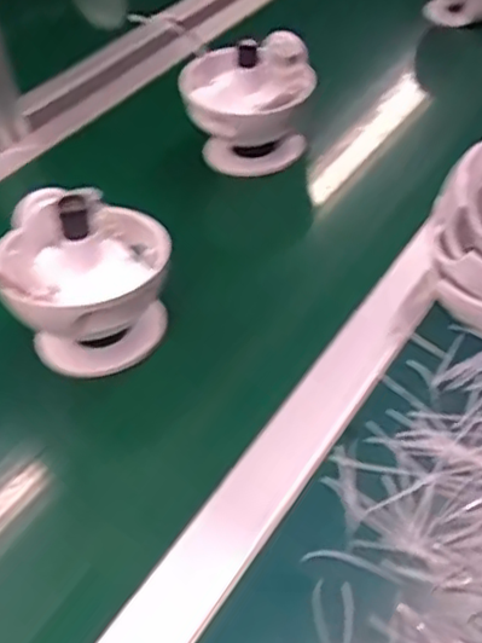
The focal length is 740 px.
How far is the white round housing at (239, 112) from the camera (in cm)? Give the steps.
Endpoints: (239, 42), (281, 170)
True span ≈ 12.7 cm
Span in the image = sqrt((281 - 239)^2 + (170 - 42)^2) = 135 px
Distance = focal length * true span / span in the image = 740 * 12.7 / 135 = 69.6 cm
